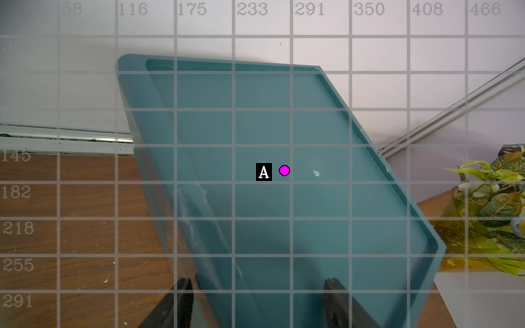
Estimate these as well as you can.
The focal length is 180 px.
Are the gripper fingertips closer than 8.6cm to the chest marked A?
yes
